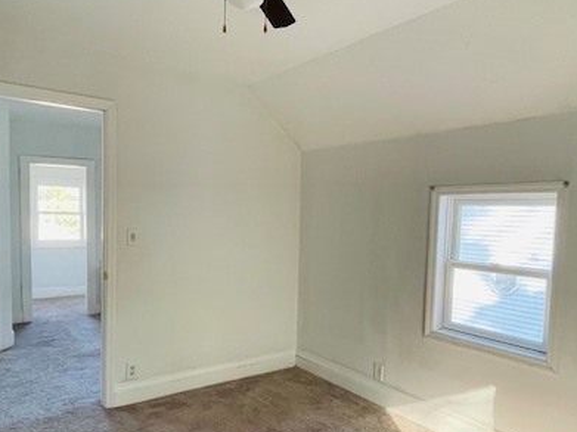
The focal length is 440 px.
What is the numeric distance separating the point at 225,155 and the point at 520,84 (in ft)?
6.70

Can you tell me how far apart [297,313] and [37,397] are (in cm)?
219

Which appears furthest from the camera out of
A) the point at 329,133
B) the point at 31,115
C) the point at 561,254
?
the point at 31,115

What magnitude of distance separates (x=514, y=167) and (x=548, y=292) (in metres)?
0.73

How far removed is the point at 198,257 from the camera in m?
3.38

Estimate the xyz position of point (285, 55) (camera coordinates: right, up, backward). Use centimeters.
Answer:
(-3, 103, -290)

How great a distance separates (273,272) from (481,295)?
1676mm

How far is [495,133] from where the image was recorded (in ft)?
8.84

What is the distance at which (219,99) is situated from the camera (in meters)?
3.45

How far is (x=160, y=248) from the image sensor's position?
3.17 metres

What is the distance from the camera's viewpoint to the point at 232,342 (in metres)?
3.59

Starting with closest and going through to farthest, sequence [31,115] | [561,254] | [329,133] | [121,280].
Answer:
[561,254]
[121,280]
[329,133]
[31,115]

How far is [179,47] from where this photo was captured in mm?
2807

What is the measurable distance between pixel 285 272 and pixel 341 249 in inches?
24.1

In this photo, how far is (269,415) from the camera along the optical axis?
2.97 m

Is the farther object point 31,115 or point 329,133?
point 31,115

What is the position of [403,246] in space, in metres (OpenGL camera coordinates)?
(0.80, -0.23, -3.16)

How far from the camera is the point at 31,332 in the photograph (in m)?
4.72

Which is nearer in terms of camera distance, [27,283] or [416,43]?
[416,43]

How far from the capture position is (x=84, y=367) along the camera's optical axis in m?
3.70

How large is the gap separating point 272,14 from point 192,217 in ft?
5.89

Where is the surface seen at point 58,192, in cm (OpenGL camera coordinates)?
(-381, 38, -701)

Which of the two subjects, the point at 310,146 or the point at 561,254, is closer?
the point at 561,254
